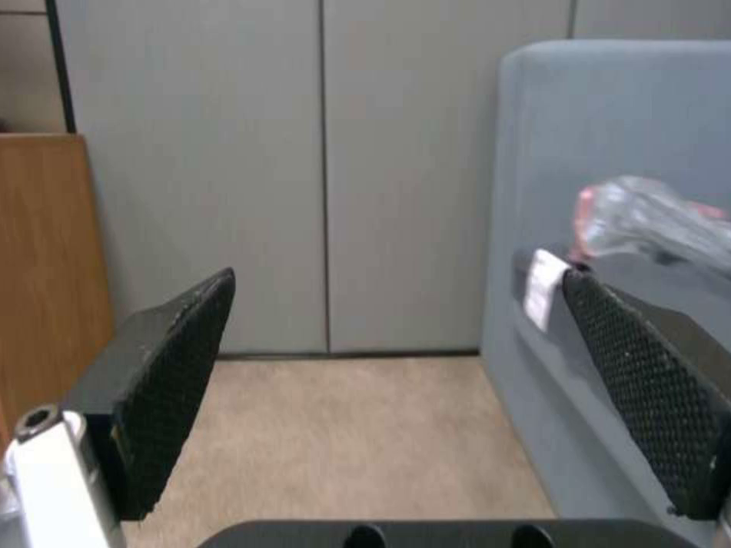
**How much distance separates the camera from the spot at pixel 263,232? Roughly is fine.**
96 cm

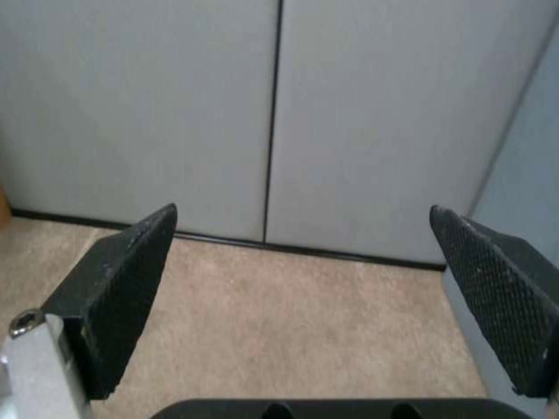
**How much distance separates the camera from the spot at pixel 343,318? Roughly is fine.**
56 cm

